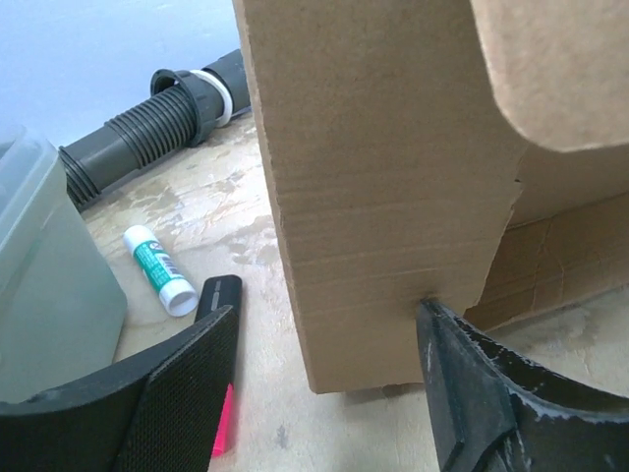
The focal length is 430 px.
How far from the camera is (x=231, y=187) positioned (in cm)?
35.6

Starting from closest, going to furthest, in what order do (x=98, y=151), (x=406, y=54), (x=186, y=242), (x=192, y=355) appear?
(x=406, y=54), (x=192, y=355), (x=186, y=242), (x=98, y=151)

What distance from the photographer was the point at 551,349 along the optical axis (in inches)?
8.12

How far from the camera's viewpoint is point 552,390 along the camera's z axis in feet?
0.23

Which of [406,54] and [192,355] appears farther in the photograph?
[192,355]

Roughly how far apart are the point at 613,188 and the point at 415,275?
19.7 centimetres

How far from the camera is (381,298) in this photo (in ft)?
0.44

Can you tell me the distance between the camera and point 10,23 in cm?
38.3

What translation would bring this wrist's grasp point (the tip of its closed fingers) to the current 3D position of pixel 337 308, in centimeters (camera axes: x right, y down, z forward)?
(0.1, -0.2, -1.2)

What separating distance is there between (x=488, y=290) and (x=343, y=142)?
0.551ft

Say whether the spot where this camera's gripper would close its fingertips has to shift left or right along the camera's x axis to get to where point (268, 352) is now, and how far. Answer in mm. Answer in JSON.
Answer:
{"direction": "left", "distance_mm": 32}

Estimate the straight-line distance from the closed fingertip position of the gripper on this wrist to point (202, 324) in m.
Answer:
0.05

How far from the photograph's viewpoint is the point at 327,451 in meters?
0.20

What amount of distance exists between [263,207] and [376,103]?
0.814 ft

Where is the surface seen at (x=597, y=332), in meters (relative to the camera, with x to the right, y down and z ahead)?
(0.148, 0.051, 0.207)

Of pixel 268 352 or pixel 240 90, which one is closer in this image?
pixel 268 352

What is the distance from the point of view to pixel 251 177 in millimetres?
361

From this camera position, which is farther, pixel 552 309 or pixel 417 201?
pixel 552 309

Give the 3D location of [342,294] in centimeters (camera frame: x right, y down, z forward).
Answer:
(0.9, 1.8, 13.1)

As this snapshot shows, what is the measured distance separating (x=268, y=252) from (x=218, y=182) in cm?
10.2

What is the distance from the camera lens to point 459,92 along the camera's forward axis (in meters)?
0.09

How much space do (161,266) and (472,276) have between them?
8.08 inches

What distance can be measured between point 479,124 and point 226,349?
3.73 inches

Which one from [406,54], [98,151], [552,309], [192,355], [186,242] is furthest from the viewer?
[98,151]

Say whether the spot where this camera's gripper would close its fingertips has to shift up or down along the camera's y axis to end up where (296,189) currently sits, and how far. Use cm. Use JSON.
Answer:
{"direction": "up", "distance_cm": 3.6}

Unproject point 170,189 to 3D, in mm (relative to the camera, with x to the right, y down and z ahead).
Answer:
(-120, -39, 368)

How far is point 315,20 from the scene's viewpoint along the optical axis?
0.248 ft
